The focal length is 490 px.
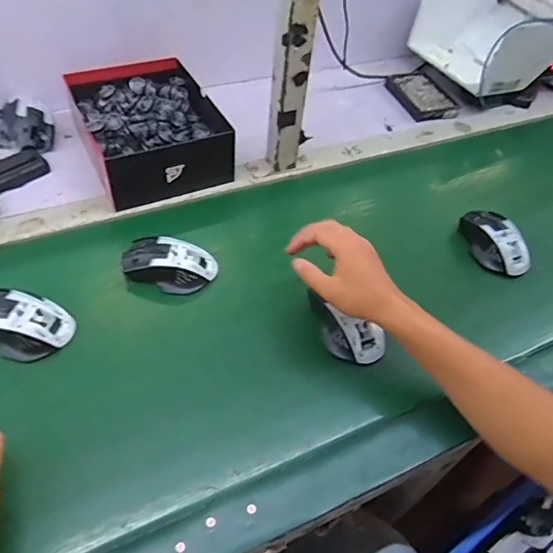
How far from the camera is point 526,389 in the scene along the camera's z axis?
17.97 inches

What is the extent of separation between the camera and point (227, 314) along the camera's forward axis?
0.642 m

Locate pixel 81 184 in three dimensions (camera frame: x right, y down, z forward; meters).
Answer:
(-0.291, -0.137, 0.726)

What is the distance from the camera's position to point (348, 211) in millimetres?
1052

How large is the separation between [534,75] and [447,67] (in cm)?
17.1

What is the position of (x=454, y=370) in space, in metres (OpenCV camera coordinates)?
(0.174, 0.092, 0.474)

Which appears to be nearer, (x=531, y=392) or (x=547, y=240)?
(x=531, y=392)

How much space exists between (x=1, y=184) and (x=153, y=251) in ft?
0.902

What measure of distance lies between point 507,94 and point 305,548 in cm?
85.7

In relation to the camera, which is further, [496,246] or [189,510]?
[496,246]

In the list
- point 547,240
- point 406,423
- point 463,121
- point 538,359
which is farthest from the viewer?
point 547,240

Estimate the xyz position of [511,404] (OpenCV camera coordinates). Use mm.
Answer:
(220, 120, 455)

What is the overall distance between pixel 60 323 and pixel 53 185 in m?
0.263

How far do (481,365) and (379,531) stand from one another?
29.5 cm

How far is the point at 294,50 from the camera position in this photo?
620mm

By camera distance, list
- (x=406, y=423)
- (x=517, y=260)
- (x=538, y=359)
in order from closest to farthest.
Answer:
1. (x=406, y=423)
2. (x=538, y=359)
3. (x=517, y=260)

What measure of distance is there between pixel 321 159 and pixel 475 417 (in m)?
0.481

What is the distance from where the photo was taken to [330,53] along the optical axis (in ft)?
2.829

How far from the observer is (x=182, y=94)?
774 millimetres

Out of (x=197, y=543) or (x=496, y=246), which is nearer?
(x=197, y=543)

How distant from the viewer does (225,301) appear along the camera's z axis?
2.106ft

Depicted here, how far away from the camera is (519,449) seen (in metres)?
0.456

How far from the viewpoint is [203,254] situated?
624mm
